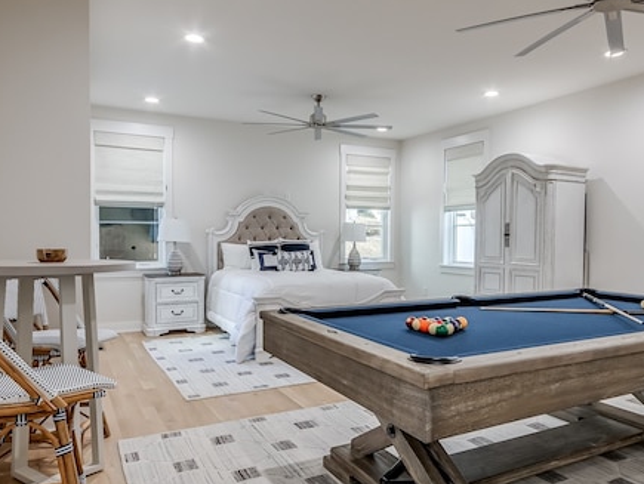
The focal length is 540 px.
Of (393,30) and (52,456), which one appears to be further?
(393,30)

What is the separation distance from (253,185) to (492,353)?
19.4ft

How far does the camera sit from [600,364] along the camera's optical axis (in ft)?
5.57

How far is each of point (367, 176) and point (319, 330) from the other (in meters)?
6.22

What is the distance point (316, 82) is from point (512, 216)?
92.1 inches

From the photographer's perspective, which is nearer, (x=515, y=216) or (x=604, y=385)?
(x=604, y=385)

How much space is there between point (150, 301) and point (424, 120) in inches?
156

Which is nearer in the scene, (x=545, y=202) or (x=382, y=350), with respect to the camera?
(x=382, y=350)

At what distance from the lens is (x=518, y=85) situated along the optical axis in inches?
204

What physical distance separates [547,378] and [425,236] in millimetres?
6130

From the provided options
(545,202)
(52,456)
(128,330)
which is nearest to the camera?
(52,456)

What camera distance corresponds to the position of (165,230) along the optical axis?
6450 millimetres

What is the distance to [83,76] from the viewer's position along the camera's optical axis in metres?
3.41

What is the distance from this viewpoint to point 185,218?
22.6 ft

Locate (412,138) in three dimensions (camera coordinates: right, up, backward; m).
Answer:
(1.35, 1.52, -7.97)

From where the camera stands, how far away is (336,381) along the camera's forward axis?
1814 mm

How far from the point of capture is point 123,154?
260 inches

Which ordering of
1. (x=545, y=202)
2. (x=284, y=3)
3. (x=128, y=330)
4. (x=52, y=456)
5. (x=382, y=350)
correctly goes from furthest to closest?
(x=128, y=330) > (x=545, y=202) > (x=284, y=3) > (x=52, y=456) > (x=382, y=350)

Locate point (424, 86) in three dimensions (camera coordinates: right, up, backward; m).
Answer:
(1.02, 1.53, -5.36)

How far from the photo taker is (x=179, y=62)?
4807 mm

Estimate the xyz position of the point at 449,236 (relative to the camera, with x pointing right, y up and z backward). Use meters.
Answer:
(1.74, 0.08, -7.21)

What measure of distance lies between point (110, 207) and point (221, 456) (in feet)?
15.0

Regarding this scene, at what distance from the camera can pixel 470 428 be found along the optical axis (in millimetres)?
1460
